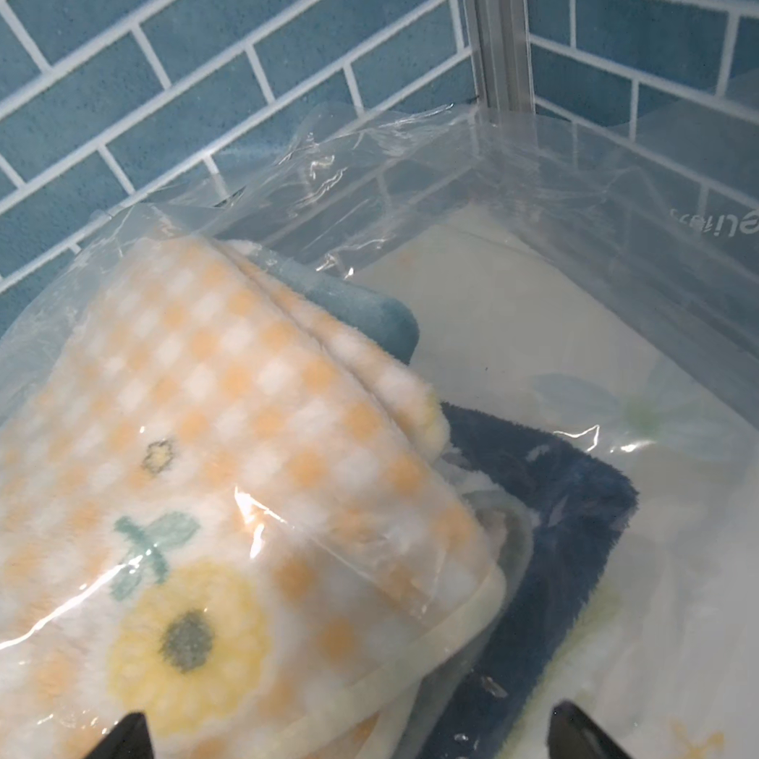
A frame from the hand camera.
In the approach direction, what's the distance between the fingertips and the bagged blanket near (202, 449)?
In the pointing direction, the distance still to close between the jaws and the bagged blanket near (202, 449) is 9.1 centimeters.

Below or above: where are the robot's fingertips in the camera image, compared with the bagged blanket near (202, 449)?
The robot's fingertips appear below the bagged blanket near (202, 449) in the camera image.

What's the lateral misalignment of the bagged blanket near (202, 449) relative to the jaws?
Laterally, the bagged blanket near (202, 449) lies away from the gripper tips by 4.8 centimeters left.

